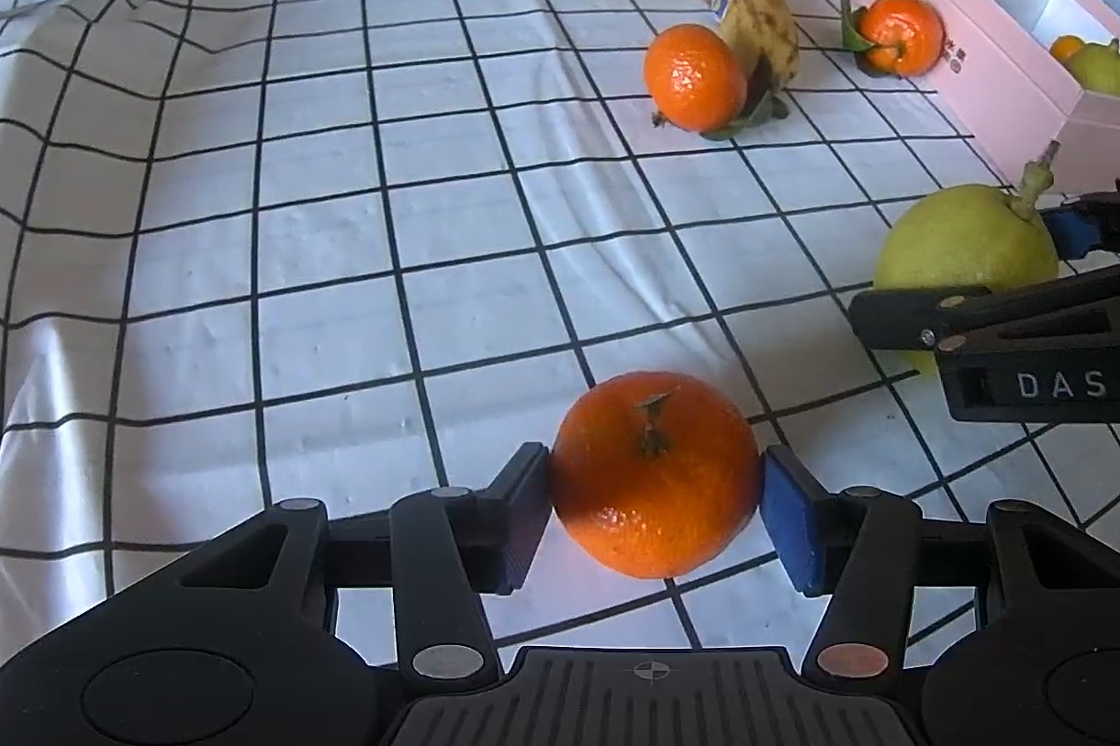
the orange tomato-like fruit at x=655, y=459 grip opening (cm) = 4.3
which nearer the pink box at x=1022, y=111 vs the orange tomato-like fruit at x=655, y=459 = orange tomato-like fruit
